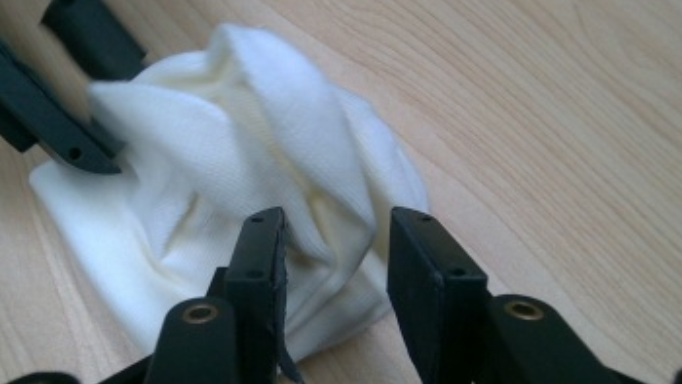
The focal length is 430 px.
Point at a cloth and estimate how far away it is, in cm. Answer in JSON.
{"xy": [250, 139], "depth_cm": 8.4}
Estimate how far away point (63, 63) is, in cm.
15.4
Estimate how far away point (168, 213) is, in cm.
9.6
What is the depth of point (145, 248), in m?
0.099
